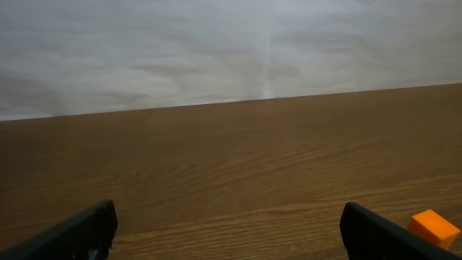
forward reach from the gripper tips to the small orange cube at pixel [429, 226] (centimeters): 10
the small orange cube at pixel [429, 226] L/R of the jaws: right
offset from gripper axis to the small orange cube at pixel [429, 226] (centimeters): 19 to the right, 10 down
